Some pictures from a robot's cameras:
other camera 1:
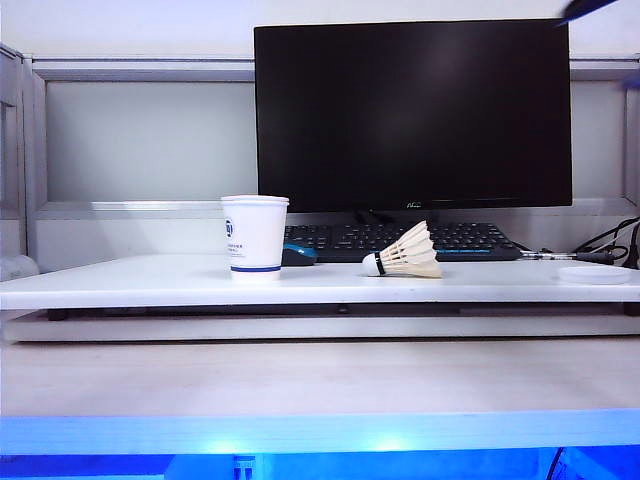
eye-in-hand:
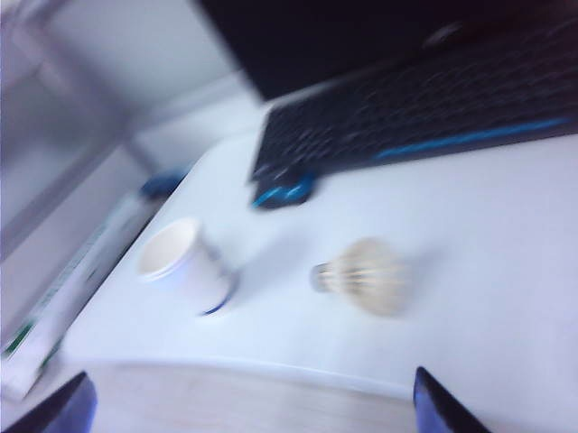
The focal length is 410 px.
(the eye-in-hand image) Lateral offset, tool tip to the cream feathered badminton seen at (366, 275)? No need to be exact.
Right 7 cm.
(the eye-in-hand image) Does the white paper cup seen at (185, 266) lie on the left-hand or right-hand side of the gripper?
Left.
